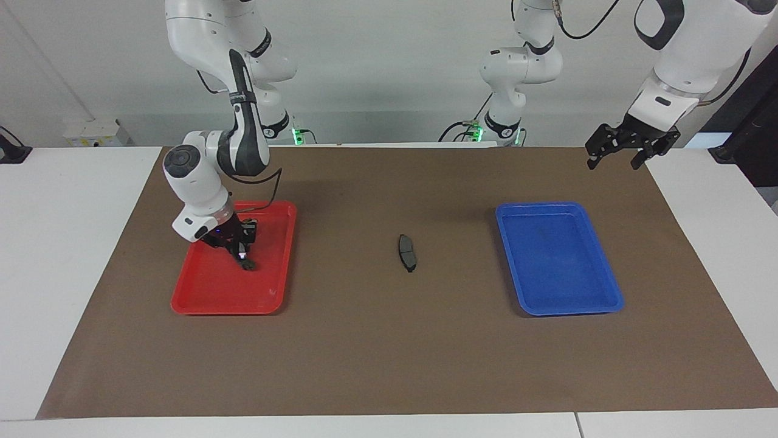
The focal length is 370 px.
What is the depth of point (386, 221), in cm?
107.2
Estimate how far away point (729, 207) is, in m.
1.136
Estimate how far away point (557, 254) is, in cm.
101.3
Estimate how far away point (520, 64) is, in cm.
111.1
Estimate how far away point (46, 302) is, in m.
0.906
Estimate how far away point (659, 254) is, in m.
1.025
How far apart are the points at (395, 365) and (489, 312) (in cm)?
26.3
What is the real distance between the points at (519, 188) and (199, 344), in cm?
96.5
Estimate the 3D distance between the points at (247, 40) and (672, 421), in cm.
135.7
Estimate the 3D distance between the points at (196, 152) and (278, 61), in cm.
50.5
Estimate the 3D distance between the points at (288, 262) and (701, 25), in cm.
91.1
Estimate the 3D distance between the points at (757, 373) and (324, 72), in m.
1.748
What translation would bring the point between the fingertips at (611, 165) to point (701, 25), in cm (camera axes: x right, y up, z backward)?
-3.2, 15.2, 25.6
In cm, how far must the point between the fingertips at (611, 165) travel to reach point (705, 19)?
30.6
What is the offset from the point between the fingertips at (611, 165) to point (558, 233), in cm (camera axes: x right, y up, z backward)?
2.6, -15.0, -29.3
